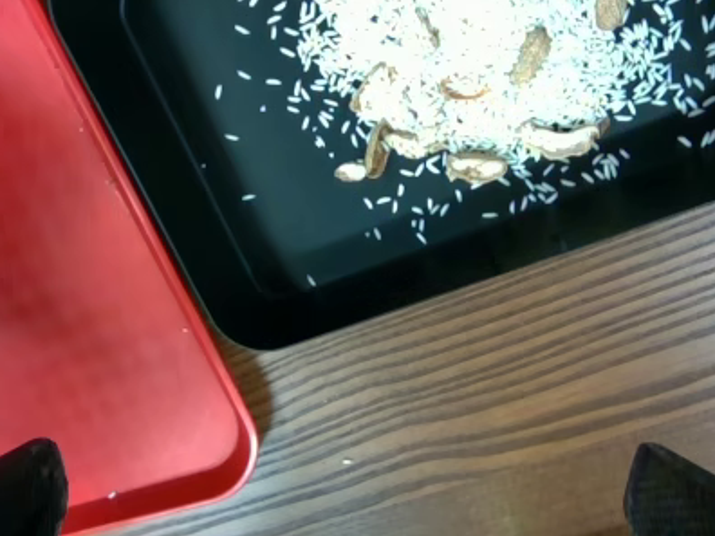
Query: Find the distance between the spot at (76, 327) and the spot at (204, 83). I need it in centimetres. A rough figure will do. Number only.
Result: 16
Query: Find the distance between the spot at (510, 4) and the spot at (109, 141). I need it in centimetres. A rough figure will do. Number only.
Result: 19
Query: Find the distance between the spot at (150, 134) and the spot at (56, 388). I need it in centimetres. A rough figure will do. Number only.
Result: 17
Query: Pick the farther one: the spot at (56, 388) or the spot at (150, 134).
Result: spot at (56, 388)
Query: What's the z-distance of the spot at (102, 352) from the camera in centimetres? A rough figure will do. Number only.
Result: 33
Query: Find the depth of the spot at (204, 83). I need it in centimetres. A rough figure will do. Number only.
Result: 27
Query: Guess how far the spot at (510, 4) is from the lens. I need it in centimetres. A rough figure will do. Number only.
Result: 24
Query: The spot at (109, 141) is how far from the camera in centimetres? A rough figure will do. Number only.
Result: 27
